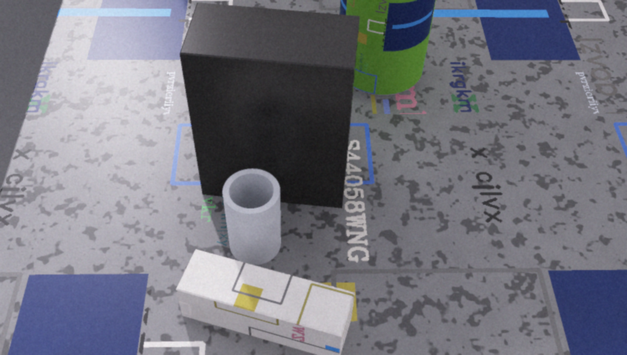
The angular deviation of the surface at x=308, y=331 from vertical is 0 degrees.
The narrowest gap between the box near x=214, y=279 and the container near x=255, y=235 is 19 mm.
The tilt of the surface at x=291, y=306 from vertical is 90 degrees.
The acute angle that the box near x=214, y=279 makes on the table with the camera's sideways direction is 17 degrees.
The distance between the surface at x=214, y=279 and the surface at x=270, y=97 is 117 mm.
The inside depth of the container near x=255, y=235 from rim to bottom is 56 mm.
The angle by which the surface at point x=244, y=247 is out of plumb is 1 degree.
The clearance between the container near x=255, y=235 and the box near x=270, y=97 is 19 mm.
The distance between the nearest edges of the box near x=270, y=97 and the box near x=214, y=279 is 68 mm.
